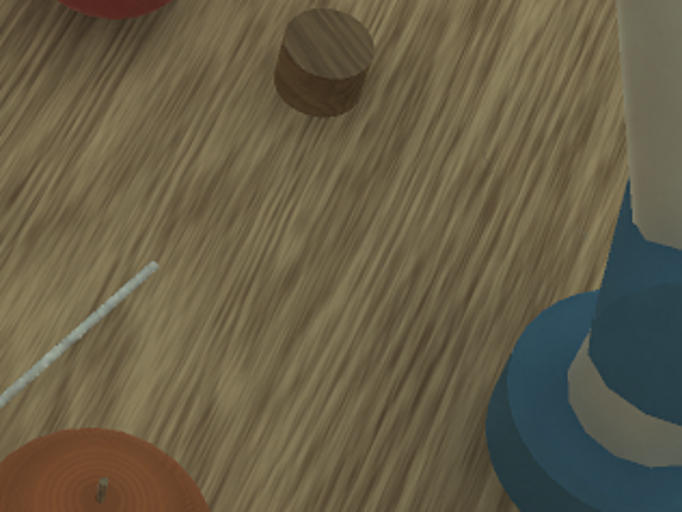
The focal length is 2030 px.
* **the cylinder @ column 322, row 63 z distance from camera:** 721 mm.
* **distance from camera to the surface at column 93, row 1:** 711 mm.
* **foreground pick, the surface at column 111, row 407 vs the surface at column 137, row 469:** The surface at column 137, row 469.
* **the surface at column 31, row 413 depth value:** 641 mm.
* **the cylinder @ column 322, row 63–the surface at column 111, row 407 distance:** 153 mm.
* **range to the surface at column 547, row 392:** 642 mm.
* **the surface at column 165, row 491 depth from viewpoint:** 561 mm.
